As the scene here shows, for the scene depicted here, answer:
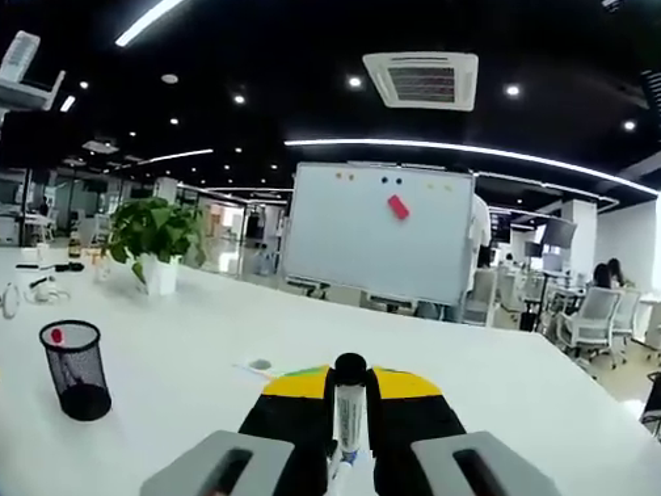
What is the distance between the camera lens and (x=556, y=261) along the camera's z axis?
272.3 centimetres

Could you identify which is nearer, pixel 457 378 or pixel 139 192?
pixel 457 378

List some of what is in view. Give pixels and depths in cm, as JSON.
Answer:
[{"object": "black-capped marker", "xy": [349, 408], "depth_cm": 12.4}]

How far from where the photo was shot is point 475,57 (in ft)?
5.05

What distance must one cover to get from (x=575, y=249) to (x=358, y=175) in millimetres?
5535

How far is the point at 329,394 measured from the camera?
88 millimetres

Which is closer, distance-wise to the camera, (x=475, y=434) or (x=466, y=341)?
(x=475, y=434)

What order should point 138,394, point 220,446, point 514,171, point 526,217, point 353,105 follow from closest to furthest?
1. point 220,446
2. point 138,394
3. point 353,105
4. point 514,171
5. point 526,217

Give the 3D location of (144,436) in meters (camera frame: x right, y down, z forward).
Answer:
(-0.212, 0.211, 0.203)

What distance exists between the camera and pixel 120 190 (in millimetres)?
4191

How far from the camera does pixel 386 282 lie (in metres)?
1.26

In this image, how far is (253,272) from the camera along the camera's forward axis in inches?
171.41

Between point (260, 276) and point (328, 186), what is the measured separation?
10.655 ft

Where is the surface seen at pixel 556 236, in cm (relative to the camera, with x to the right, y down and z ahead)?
(280.6, -13.7, 260.1)

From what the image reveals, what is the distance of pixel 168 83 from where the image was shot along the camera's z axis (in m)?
2.60

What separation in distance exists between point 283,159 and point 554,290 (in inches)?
184.36

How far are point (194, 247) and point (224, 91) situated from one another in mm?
3007

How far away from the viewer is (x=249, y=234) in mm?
4409
